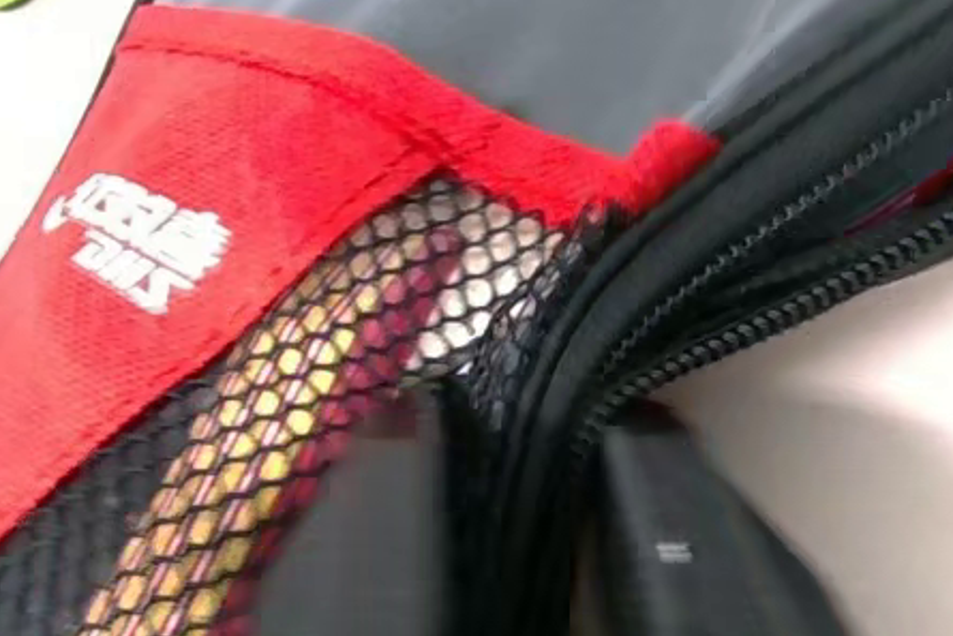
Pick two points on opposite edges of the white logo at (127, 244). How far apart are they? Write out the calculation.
True size ≈ 1.3 cm
Endpoints: (104, 281), (159, 196)
Apparent size = √((159 − 104)² + (281 − 196)²) = 101 px
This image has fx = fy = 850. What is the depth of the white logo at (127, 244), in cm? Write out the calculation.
Depth = focal length × true size / apparent size = 850 × 1.3 / 101 = 10.9 cm
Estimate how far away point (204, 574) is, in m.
0.090
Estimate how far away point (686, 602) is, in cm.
6.4
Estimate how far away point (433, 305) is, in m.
0.098
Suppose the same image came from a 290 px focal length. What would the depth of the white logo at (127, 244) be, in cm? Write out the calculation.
Depth = focal length × true size / apparent size = 290 × 1.3 / 101 = 3.7 cm
